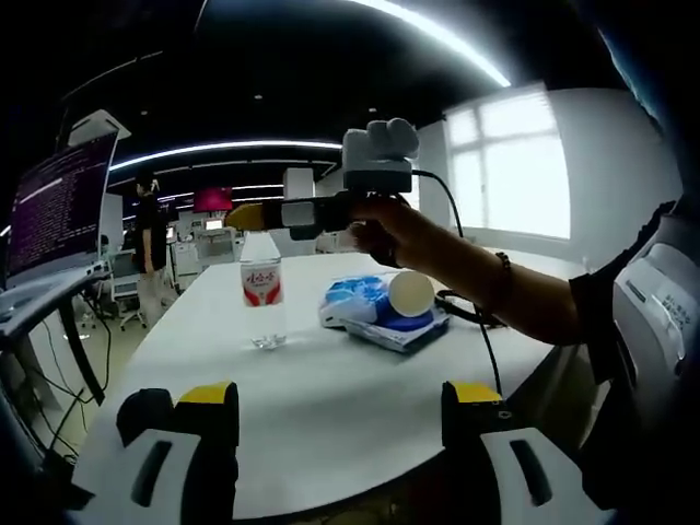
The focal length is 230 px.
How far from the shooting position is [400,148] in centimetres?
18.1

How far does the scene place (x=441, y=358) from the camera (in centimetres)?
26.2

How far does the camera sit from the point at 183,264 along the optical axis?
4.381 meters

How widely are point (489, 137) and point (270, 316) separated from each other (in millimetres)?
3034

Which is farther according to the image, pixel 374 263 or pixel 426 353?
pixel 374 263

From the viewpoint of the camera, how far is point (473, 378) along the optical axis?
21.2 cm

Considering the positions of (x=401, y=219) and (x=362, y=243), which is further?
(x=362, y=243)

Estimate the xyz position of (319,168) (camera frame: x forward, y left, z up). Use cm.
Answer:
(585.8, 70.7, 298.1)

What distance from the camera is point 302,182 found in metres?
5.739

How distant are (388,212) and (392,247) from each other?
37 millimetres

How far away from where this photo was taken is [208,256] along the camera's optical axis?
2170 mm

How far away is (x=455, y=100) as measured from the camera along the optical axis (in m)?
2.228

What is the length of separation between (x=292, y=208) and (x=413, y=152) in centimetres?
12.4

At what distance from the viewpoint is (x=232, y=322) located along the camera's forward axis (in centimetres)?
38.6

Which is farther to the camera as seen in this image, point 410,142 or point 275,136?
point 275,136

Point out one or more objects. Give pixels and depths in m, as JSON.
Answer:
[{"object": "white counter", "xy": [328, 406], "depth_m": 0.193}, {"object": "blue-and-white packet", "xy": [366, 301], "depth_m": 0.328}]

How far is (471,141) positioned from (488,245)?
1.356 meters

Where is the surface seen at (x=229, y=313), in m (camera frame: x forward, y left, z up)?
(0.430, 0.239, -0.073)
